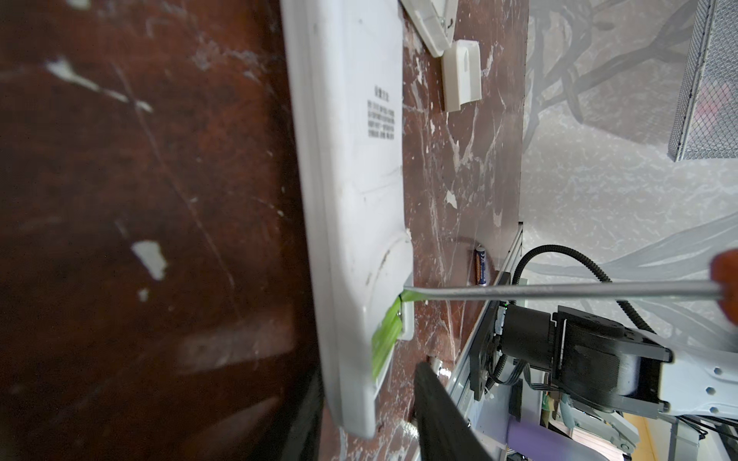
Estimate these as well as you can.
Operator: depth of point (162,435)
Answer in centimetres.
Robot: about 6.0 centimetres
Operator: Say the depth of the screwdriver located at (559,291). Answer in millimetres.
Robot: about 92 millimetres
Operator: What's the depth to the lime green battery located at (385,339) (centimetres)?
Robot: about 9.3 centimetres
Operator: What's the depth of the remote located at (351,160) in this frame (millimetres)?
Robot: about 70 millimetres
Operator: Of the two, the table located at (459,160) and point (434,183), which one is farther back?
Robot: the table located at (459,160)
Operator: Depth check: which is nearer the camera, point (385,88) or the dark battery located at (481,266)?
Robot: point (385,88)
